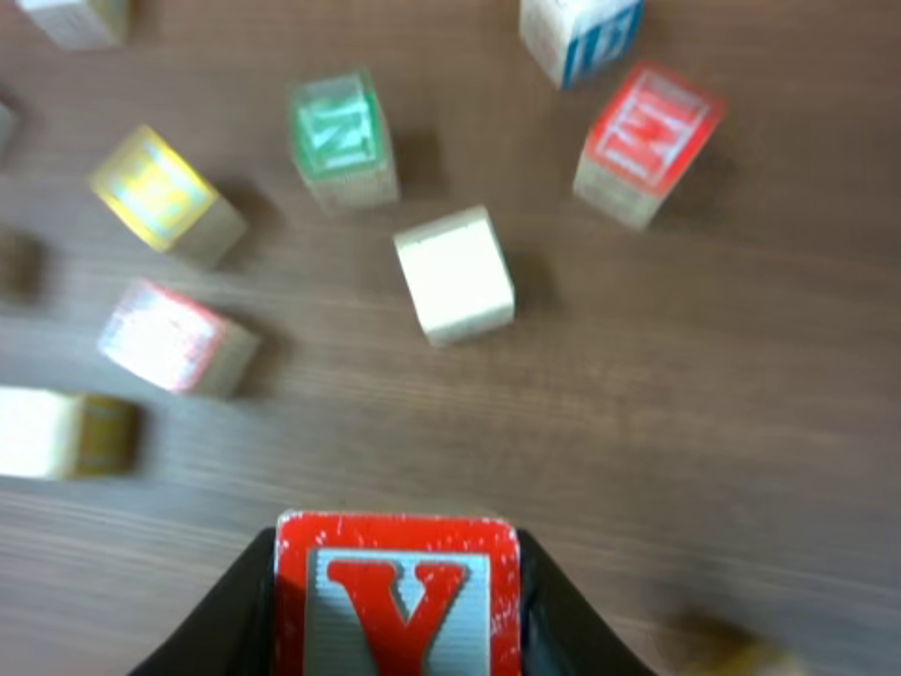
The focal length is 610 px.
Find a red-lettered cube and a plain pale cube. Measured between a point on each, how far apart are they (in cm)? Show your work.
Red-lettered cube: at (648, 139), depth ≈ 19.1 cm
Plain pale cube: at (455, 276), depth ≈ 19.4 cm
Gap in the image plane ≈ 7.4 cm
Depth gap = 19.4 − 19.1 = 0.3 cm
Total distance = √(gap in the image plane² + depth gap²) = √(7.4² + 0.3²) = 7.4 cm
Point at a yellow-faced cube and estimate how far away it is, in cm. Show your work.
Pixel: (162, 192)
Edge pixels: (137, 237), (198, 173)
Size in pixels = √((198 − 137)² + (237 − 173)²) = 88 px
Physical size ≈ 3.1 cm
Distance from the camera = focal length × physical size ÷ size in pixels = 610 × 3.1 ÷ 88 = 21.5 cm
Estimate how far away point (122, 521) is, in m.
0.229
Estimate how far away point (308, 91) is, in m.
0.217
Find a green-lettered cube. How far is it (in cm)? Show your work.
Pixel: (344, 138)
Edge pixels: (325, 79), (355, 207)
Size in pixels = √((355 − 325)² + (207 − 79)²) = 131 px
Physical size ≈ 4.6 cm
Distance from the camera = focal length × physical size ÷ size in pixels = 610 × 4.6 ÷ 131 = 21.4 cm
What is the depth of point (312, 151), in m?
0.210
